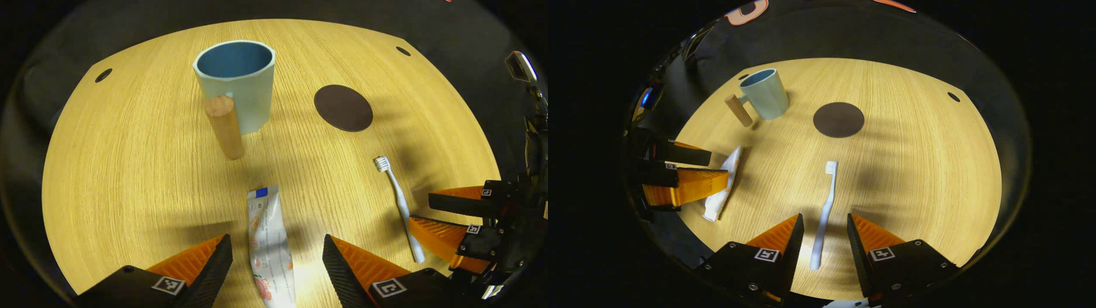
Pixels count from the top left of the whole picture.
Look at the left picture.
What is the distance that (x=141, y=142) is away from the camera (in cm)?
23.4

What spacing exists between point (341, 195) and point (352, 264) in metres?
0.132

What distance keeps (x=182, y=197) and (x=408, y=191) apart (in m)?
0.308

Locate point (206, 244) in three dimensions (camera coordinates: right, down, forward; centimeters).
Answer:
(-5.1, 7.5, 11.8)

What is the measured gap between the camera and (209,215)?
0.197 meters

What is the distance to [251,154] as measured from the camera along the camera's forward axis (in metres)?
0.232

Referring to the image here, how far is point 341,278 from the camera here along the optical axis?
0.287ft

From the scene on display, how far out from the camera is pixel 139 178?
0.689 ft

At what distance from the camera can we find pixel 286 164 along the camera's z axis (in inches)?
8.97

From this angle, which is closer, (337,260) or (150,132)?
(337,260)

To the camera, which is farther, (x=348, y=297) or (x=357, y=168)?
(x=357, y=168)

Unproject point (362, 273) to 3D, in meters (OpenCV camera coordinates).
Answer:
(0.051, 0.078, 0.079)

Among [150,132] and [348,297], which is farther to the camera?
[150,132]

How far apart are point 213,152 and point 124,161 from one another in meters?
0.155

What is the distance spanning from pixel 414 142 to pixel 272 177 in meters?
0.253

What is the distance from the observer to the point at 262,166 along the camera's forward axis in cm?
22.6

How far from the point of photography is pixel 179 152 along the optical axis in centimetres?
22.9
